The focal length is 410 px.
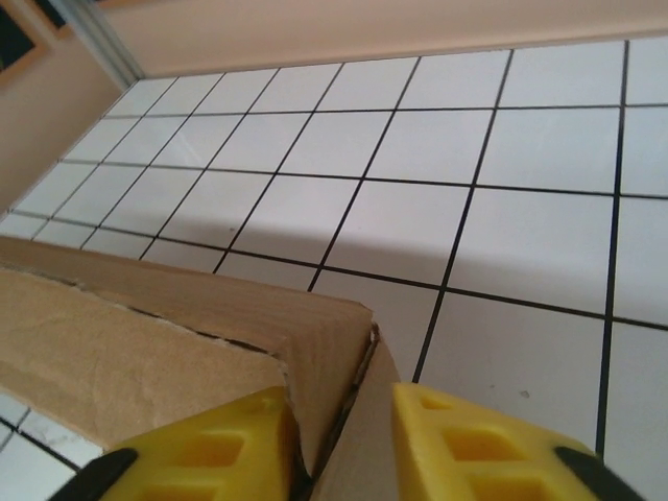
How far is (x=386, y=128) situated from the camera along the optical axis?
1.362ft

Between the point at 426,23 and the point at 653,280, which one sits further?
the point at 426,23

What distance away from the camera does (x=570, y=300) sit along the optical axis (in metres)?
0.258

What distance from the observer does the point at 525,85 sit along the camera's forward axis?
390mm

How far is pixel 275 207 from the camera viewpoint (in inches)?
15.65

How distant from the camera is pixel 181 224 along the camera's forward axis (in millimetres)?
427

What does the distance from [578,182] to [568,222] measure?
4.0 centimetres

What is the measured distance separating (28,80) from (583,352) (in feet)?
2.598

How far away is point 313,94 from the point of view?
498 mm

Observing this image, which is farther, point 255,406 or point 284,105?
point 284,105

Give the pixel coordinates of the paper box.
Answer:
(125, 344)

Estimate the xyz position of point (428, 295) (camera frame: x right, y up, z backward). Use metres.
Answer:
(0.067, -0.029, -0.290)

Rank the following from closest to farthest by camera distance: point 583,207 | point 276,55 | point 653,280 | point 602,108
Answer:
1. point 653,280
2. point 583,207
3. point 602,108
4. point 276,55

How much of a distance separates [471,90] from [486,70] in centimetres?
3.4

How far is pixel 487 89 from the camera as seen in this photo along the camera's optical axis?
40.3 cm

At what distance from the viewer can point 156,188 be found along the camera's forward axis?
48.5cm

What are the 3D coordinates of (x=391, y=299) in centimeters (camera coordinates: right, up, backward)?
(4.2, -3.2, -29.8)

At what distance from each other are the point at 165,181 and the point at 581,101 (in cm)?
43.8
